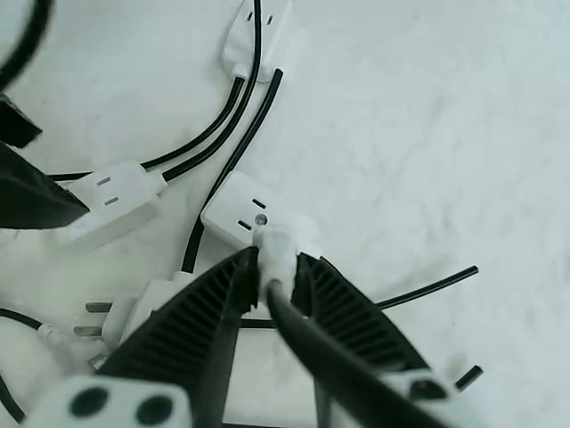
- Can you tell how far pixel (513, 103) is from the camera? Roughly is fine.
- The camera sees pixel (513, 103) at a depth of 0.22 m.
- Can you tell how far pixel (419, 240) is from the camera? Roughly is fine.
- The camera sees pixel (419, 240) at a depth of 0.19 m.
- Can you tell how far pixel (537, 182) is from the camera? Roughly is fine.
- The camera sees pixel (537, 182) at a depth of 0.20 m.
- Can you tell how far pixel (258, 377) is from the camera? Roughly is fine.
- The camera sees pixel (258, 377) at a depth of 0.18 m.
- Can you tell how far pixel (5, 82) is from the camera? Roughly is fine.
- The camera sees pixel (5, 82) at a depth of 0.24 m.
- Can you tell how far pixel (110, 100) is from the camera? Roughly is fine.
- The camera sees pixel (110, 100) at a depth of 0.23 m.
